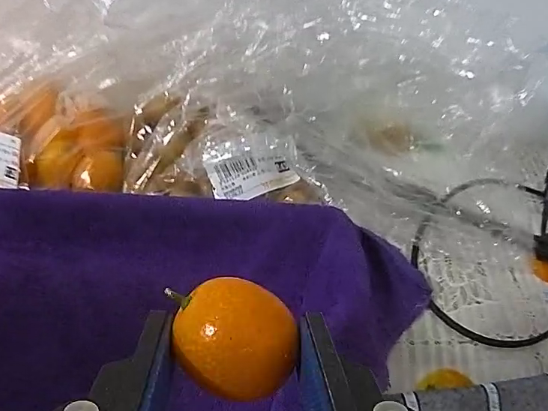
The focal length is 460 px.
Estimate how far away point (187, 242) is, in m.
0.243
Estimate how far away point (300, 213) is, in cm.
23.5
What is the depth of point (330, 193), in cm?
25.6
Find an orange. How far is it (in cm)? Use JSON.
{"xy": [232, 331], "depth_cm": 10.3}
